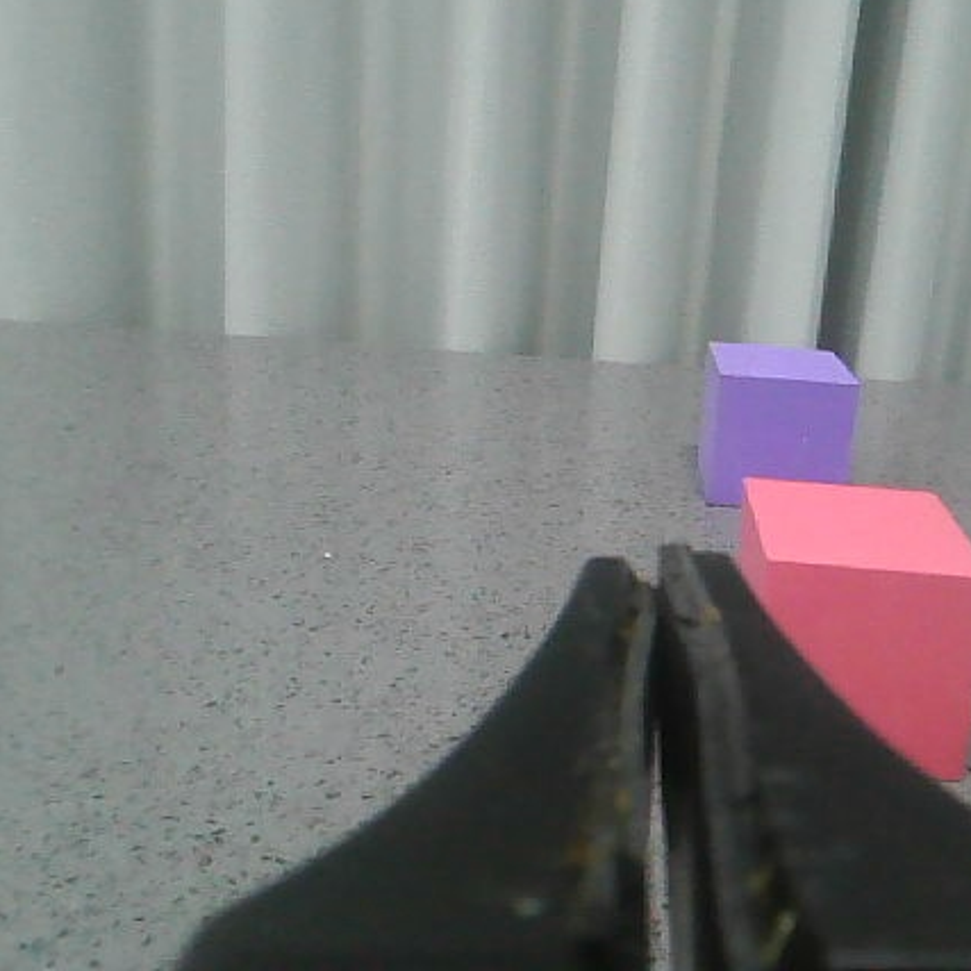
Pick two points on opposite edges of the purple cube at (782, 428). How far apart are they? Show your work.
True size: about 6.5 cm
Endpoints: (703, 421), (853, 435)
Apparent size = sqrt((853 - 703)^2 + (435 - 421)^2) = 151 px
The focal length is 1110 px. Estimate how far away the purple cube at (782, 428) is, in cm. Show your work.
Depth = focal length * true size / apparent size = 1110 * 6.5 / 151 = 47.8 cm
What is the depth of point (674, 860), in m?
0.104
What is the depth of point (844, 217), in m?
0.737
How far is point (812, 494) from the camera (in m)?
0.335
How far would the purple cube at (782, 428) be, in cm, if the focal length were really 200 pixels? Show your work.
Depth = focal length * true size / apparent size = 200 * 6.5 / 151 = 8.6 cm
